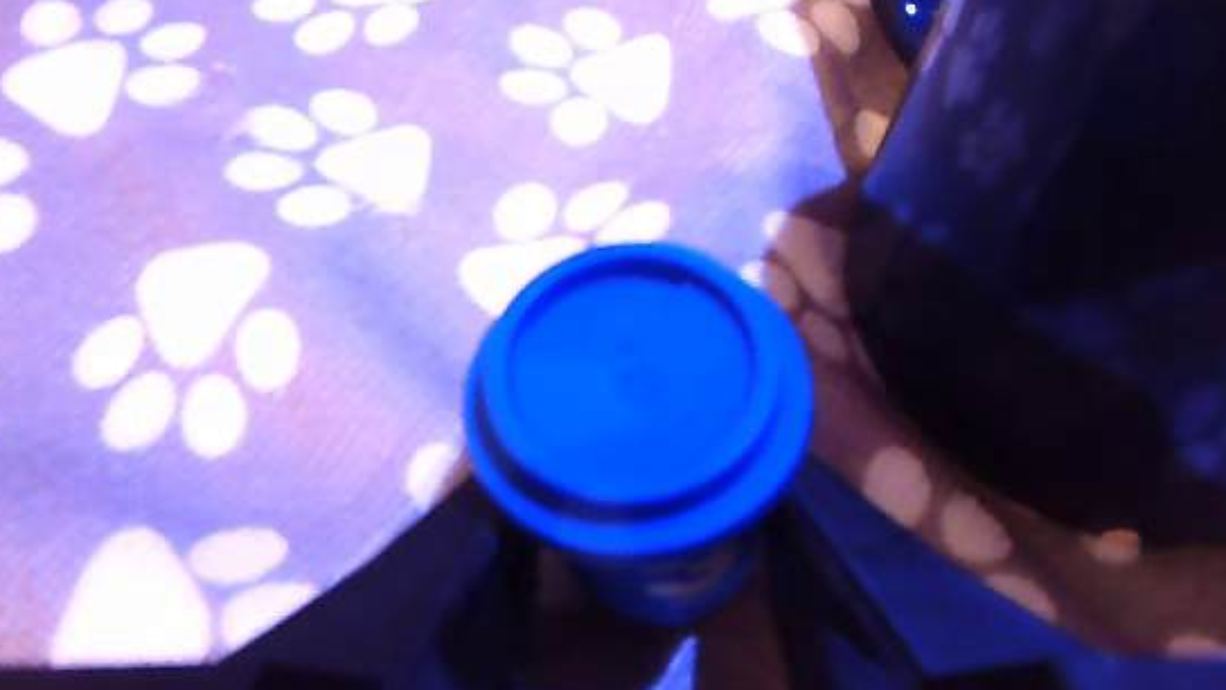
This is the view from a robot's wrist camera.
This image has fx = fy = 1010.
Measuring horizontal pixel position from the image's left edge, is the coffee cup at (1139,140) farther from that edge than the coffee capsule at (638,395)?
yes

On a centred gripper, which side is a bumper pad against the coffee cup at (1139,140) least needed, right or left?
left

